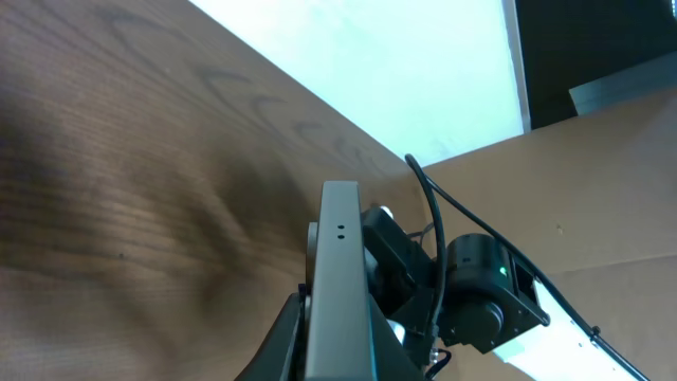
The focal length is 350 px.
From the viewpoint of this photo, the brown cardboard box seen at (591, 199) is 92 cm away.
